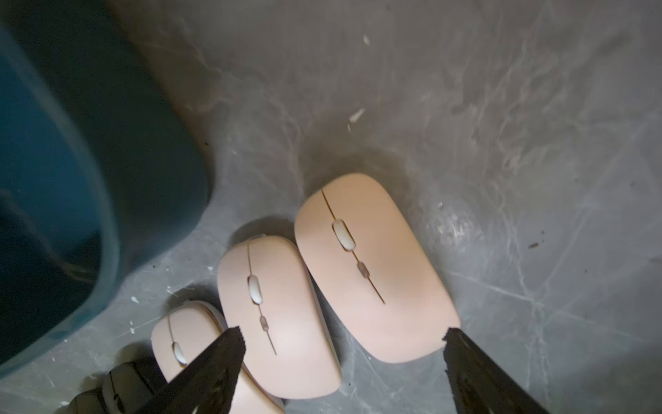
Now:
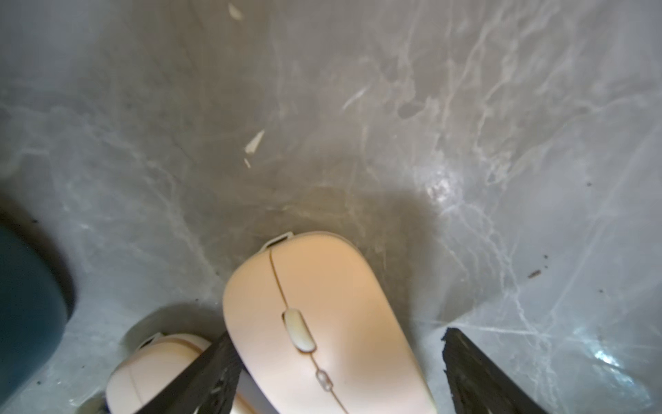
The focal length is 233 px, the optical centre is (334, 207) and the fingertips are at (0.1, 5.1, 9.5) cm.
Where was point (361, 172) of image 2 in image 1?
[419, 145]
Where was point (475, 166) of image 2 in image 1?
[496, 153]
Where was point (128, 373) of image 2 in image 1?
[246, 249]
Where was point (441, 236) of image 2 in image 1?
[467, 201]
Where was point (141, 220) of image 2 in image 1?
[271, 155]
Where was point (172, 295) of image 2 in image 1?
[271, 212]
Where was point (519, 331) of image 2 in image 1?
[519, 295]
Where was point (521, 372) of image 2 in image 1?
[517, 338]
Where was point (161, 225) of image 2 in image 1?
[282, 160]
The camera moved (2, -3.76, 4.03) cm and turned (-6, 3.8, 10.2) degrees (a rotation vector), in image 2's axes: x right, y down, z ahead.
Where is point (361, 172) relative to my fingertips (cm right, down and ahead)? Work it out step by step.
Same point in image 1: (419, 145)
Lens distortion: small
Corrected for the turn = (419, 145) rotated by (6, -3.8, -10.2) degrees = (390, 107)
Parallax in y = 107 - 172 = -65 px
Pixels from centre = 107 - 207 = -100 px
Depth = (focal length * move down - pixels from centre * move ahead) / parallax = (233 * (-3.76) - (-100) * 4.03) / (-65) = (-876.08 - (-403)) / (-65) = -473.08 / (-65) = 7.3 cm
Right of the camera = (x - centre x) * depth / focal length = (361 - 334) * 7.3 / 233 = 0.8 cm
Down from the camera = (y - centre y) * depth / focal length = (172 - 207) * 7.3 / 233 = -1.1 cm
From the fingertips = (right, down, depth) - fingertips = (0.8, -1.1, 7.3) - (0.1, 5.1, 9.5) = (0.7, -6.2, -2.2) cm
Between the fingers? no
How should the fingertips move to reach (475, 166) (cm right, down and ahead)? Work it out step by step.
Same point in image 1: (496, 153)
Lens distortion: small
Corrected for the turn = (496, 153) rotated by (6, -3.8, -10.2) degrees = (465, 103)
Parallax in y = 103 - 166 = -63 px
Pixels from centre = 103 - 207 = -104 px
Depth = (focal length * move down - pixels from centre * move ahead) / parallax = (233 * (-3.76) - (-104) * 4.03) / (-63) = (-876.08 - (-419.12)) / (-63) = -456.96 / (-63) = 7.3 cm
Right of the camera = (x - centre x) * depth / focal length = (475 - 334) * 7.3 / 233 = 4.4 cm
Down from the camera = (y - centre y) * depth / focal length = (166 - 207) * 7.3 / 233 = -1.3 cm
From the fingertips = (right, down, depth) - fingertips = (4.4, -1.3, 7.3) - (0.1, 5.1, 9.5) = (4.3, -6.4, -2.2) cm
Between the fingers? no
